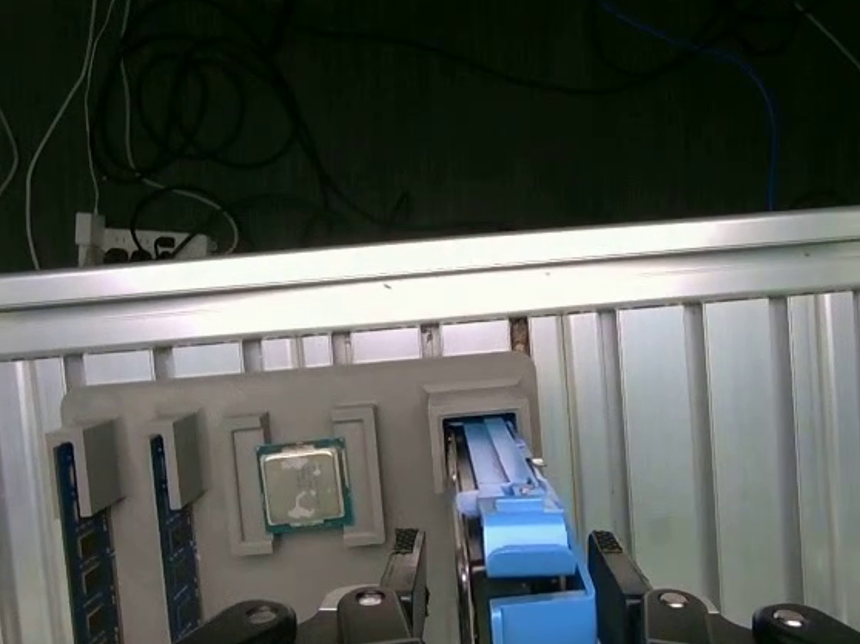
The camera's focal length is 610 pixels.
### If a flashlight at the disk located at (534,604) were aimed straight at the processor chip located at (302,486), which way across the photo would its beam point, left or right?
left

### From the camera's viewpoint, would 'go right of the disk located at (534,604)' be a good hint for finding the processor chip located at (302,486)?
no

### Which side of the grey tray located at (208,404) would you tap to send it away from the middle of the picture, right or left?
right

